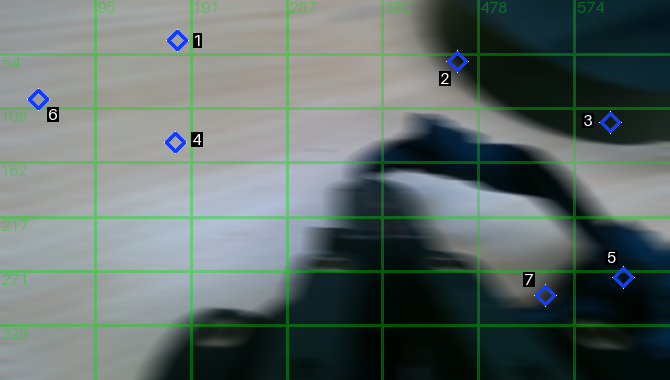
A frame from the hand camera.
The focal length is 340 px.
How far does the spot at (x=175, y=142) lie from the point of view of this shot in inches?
5.5 in
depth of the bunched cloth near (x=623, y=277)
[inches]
3.4 in
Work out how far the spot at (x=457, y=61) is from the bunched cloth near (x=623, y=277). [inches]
4.4 in
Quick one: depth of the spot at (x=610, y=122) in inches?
5.3 in
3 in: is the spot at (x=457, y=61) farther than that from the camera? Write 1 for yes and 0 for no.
1
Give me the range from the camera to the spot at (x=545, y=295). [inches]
4.1 in
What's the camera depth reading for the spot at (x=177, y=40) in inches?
6.6 in
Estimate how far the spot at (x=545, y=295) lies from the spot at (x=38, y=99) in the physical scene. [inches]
8.3 in
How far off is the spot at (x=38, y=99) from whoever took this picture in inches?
5.8 in
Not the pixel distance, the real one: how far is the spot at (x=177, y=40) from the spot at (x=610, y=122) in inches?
7.7 in
